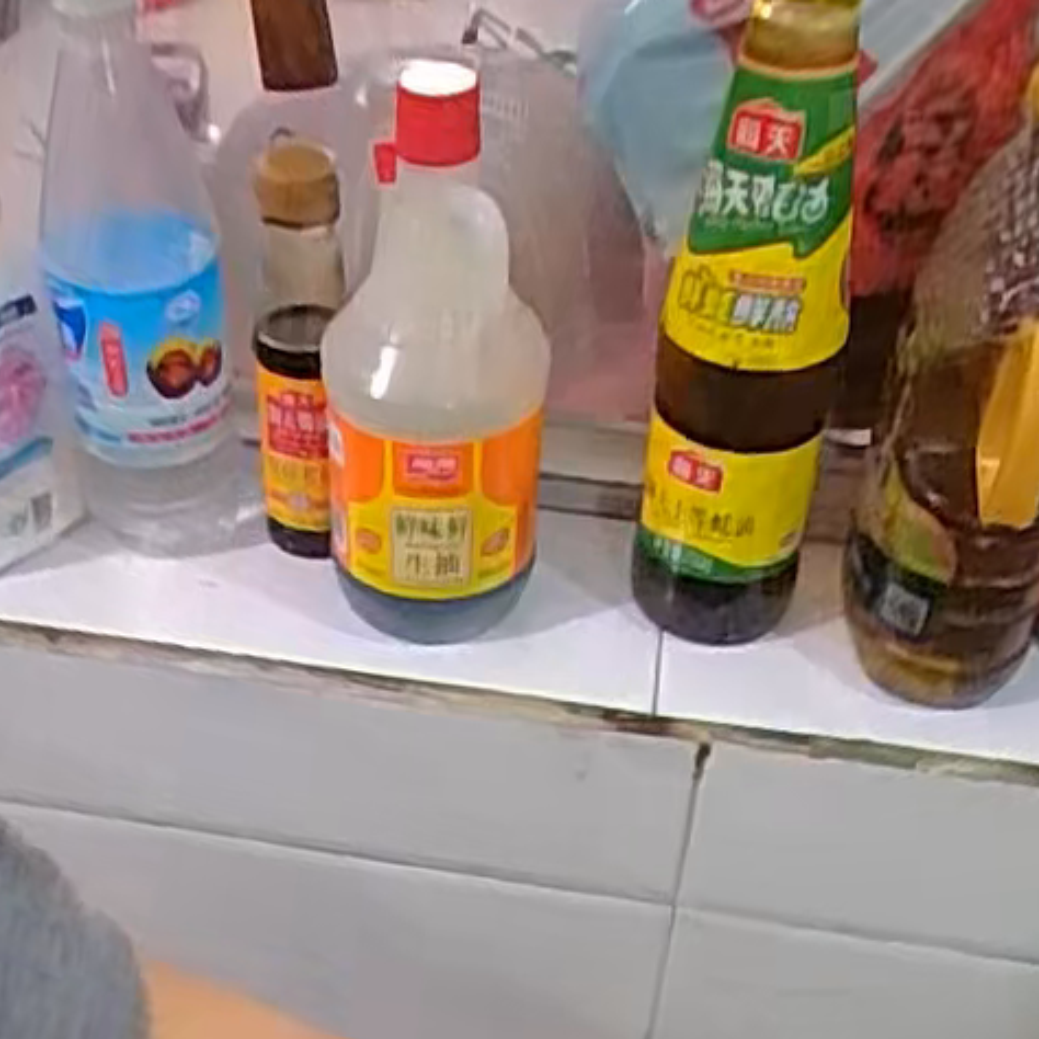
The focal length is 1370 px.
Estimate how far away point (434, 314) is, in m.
0.482
